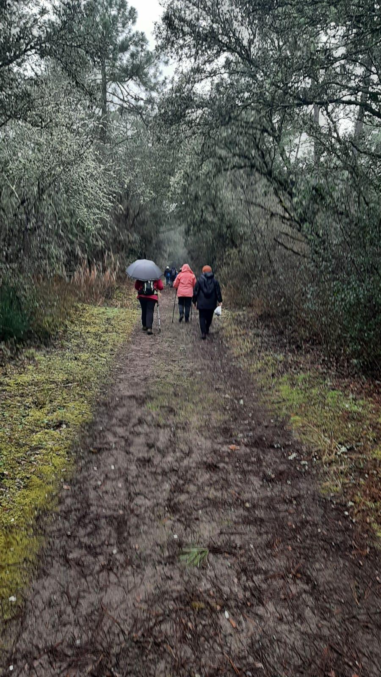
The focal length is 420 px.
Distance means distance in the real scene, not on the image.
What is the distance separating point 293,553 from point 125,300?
15.1 m

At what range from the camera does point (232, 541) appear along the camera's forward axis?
3.55 m

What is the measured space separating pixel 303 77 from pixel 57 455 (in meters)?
6.66

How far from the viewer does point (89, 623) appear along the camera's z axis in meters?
2.76

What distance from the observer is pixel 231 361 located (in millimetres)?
9219

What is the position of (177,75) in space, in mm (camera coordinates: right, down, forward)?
(-301, -5940, 9586)

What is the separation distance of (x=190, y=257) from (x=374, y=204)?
28666 millimetres

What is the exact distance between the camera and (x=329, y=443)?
5090mm

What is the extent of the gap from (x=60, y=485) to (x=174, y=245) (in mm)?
48381

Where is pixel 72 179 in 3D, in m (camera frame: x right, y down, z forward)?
(-3.22, -4.35, 11.61)

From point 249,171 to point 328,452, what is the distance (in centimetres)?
1221

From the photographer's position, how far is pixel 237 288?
54.4 ft

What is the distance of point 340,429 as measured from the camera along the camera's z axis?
5.44m

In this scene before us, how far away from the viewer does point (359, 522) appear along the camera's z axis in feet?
12.4

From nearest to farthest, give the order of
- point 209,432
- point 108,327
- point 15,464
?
point 15,464 < point 209,432 < point 108,327

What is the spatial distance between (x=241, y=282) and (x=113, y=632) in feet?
46.9

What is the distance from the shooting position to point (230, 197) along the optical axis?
15766 millimetres

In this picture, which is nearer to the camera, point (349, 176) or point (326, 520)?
point (326, 520)

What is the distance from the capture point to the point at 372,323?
21.8ft

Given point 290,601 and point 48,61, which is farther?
point 48,61

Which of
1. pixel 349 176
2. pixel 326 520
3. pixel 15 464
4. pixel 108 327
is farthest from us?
pixel 108 327

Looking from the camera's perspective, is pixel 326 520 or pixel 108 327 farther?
pixel 108 327

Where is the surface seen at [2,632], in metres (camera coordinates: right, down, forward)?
(-1.19, 1.86, 2.69)
